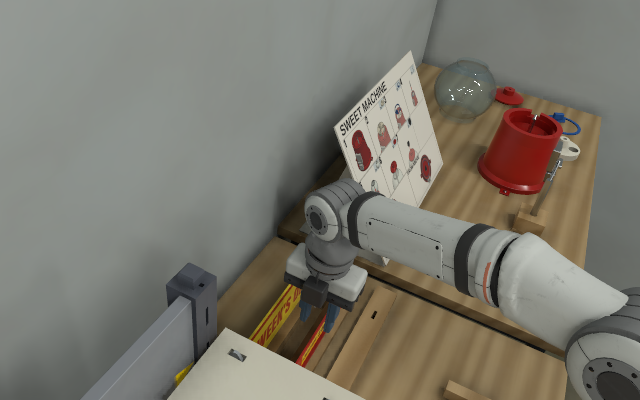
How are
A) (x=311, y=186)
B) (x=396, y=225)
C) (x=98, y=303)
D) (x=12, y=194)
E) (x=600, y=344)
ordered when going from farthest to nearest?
1. (x=311, y=186)
2. (x=98, y=303)
3. (x=396, y=225)
4. (x=12, y=194)
5. (x=600, y=344)

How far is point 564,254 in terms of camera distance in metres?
1.133

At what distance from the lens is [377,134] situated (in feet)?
3.433

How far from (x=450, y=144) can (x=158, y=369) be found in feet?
3.768

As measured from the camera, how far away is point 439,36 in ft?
5.840

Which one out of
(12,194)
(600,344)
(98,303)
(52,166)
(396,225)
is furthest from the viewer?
(98,303)

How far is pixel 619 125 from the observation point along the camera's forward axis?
5.506 ft

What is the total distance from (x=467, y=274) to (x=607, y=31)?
137.4 centimetres

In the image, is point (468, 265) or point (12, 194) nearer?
point (12, 194)

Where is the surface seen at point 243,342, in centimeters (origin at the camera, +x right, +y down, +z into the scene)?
(-7.1, 13.2, 49.2)

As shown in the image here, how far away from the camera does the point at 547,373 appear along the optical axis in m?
0.914

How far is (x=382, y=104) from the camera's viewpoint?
1075mm

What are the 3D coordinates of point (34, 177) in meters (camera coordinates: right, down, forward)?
(-0.256, -0.020, 0.475)

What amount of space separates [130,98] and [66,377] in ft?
1.121

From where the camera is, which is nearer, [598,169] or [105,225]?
[105,225]

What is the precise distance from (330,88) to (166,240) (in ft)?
1.727

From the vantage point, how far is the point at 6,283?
49.0cm

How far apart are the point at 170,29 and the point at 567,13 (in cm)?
139.9

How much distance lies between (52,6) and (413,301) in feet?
2.563

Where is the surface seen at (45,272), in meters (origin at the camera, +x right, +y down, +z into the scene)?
(-0.275, 0.073, 0.532)

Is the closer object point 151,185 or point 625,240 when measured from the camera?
point 151,185

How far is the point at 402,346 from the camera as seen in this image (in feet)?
3.024

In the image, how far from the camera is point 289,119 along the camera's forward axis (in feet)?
3.151
